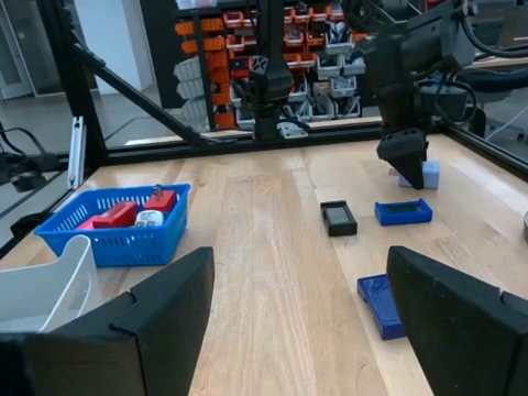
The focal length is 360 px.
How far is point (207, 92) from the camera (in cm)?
263.9
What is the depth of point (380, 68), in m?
0.457
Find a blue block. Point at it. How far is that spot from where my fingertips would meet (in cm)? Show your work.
Where the fingertips would meet: at (300, 258), depth ~ 10.9 cm
Blue block: at (372, 285), depth ~ 31.4 cm
Forward = object depth - fingertip depth = 31.4 - 10.9 = 20.5 cm
Right of the fingertips ~ 8.3 cm
Down from the fingertips ~ 5.9 cm
Distance = sqrt(forward**2 + right**2 + down**2) = sqrt(20.5**2 + 8.3**2 + 5.9**2) = 22.9 cm
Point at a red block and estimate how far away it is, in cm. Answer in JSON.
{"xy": [162, 199], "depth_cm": 42.9}
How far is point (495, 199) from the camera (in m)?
0.463
